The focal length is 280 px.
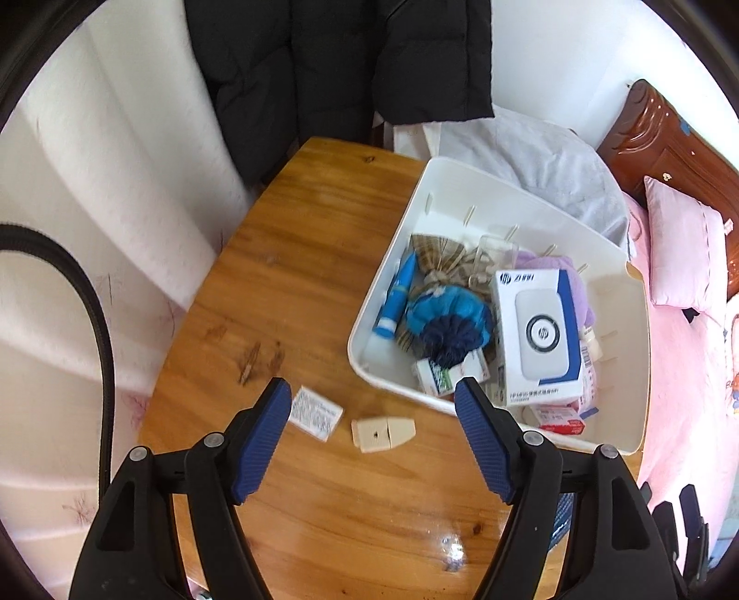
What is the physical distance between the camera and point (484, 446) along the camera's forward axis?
0.08m

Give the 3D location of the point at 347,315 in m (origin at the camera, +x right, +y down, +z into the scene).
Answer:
(-0.023, 0.007, 0.295)

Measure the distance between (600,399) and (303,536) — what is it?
362 millimetres

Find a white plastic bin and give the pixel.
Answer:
(393, 259)

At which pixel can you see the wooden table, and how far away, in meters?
(300,259), 0.319 meters

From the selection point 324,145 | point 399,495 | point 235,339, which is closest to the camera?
point 399,495

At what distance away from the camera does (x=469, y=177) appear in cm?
27.3

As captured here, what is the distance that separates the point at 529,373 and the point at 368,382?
0.15m

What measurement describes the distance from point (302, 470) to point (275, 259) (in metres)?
0.23

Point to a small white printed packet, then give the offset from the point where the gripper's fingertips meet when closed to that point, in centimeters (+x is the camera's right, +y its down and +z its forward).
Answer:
[317, 413], offset (-5.0, 6.5, 12.5)

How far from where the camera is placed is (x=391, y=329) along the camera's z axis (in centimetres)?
27.2

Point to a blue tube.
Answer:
(397, 296)

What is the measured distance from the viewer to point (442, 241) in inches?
12.00

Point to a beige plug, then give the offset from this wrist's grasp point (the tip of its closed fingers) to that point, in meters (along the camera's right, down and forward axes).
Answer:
(382, 432), offset (0.012, 0.080, 0.117)

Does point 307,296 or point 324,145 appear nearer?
point 307,296

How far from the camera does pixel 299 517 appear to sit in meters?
0.22

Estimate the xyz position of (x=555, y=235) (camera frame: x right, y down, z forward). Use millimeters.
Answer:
(209, -82, 263)

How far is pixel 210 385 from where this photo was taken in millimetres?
261

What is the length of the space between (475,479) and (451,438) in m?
0.05

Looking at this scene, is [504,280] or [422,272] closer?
[504,280]

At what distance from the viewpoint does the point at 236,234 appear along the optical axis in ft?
1.09

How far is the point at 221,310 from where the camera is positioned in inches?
11.51
